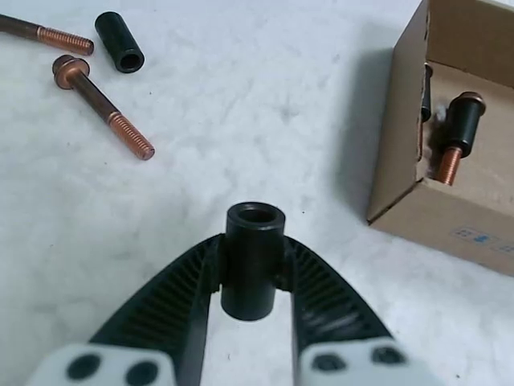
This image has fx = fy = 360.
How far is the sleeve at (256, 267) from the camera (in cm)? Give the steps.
Real size ≈ 4.1 cm
Edge pixels: (256, 202), (256, 320)
Size in pixels = 320 - 202 = 118 px
Depth = focal length × real size / size in pixels = 360 × 4.1 / 118 = 12.5 cm
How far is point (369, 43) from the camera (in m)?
0.261
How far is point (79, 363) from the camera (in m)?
0.074
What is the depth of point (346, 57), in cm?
25.2
